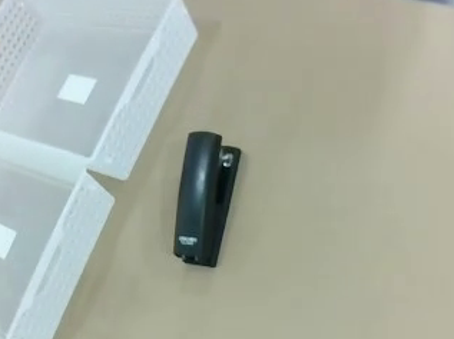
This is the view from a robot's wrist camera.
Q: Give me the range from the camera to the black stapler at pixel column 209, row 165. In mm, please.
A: 448 mm.
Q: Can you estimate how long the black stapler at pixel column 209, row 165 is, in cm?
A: 11.6 cm.
